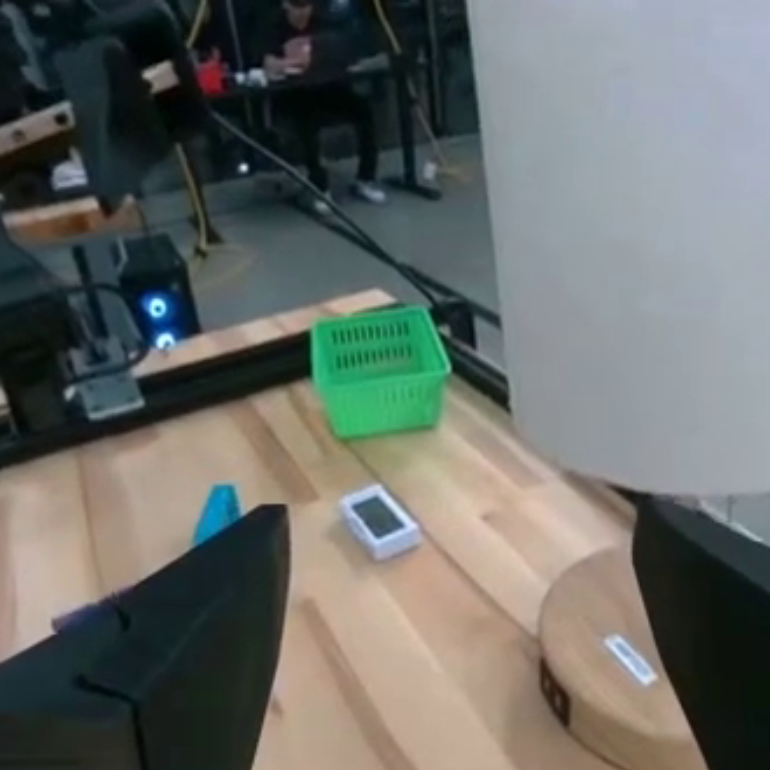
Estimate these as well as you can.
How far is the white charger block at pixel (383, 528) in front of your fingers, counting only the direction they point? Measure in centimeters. 36 centimeters.
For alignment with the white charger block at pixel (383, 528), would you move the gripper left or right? Left.
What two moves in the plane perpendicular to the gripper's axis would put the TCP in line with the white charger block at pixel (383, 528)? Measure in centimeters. Left 3 centimeters; down 20 centimeters.
